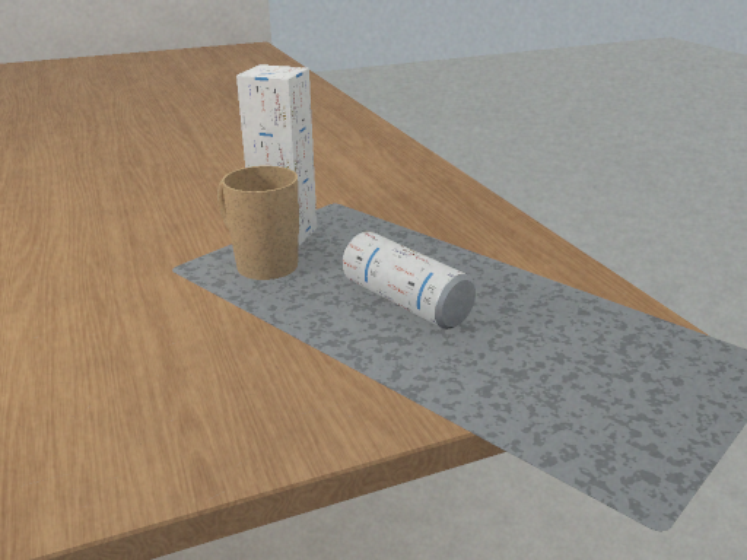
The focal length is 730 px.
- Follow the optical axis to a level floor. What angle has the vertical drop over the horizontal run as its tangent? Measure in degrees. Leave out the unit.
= 28
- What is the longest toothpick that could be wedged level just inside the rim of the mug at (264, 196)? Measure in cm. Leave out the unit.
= 7
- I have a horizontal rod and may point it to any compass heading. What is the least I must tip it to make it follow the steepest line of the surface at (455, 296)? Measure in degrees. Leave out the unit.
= 89
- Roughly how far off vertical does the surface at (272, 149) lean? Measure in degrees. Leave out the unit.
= 0
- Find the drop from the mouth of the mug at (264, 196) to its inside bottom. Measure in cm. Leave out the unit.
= 9
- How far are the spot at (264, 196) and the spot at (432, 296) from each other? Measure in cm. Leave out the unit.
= 19
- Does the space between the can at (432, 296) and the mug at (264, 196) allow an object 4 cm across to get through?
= yep
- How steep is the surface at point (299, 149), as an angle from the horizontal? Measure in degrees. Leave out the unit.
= 90
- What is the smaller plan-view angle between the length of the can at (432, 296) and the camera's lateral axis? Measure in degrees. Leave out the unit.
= 48
